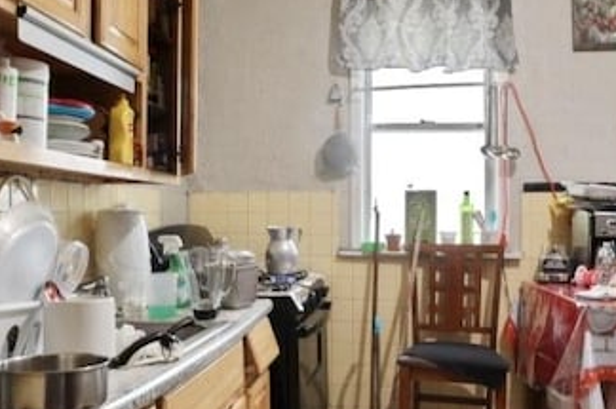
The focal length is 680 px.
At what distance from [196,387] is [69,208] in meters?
0.92

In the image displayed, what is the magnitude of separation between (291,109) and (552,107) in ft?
4.18

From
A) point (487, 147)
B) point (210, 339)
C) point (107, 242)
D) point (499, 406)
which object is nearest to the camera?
point (210, 339)

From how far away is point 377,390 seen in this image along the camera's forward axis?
335cm

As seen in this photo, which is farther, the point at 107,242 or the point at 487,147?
the point at 487,147

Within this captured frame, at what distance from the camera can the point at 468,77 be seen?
3511mm

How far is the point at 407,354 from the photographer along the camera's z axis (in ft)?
9.36

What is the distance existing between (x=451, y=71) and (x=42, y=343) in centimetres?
264

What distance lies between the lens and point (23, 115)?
60.0 inches

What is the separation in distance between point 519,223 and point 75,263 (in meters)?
2.40

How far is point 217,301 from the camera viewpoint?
7.07 feet

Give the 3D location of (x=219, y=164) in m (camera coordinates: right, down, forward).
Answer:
(-0.47, -0.21, 3.57)

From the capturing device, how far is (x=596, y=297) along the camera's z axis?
2487 millimetres

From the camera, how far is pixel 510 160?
3.42 meters

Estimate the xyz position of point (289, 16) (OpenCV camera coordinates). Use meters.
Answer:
(-0.10, -0.96, 3.54)

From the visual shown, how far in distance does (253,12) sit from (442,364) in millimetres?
1988

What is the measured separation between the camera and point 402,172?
11.6 ft

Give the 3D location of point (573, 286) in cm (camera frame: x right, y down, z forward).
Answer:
(112, 35, 296)

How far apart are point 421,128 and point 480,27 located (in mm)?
550

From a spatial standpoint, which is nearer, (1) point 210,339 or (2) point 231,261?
(1) point 210,339

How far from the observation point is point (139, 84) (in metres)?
2.11

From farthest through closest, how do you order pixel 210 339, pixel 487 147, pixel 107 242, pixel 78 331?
pixel 487 147 > pixel 107 242 > pixel 210 339 > pixel 78 331

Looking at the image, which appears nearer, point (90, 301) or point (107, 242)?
point (90, 301)
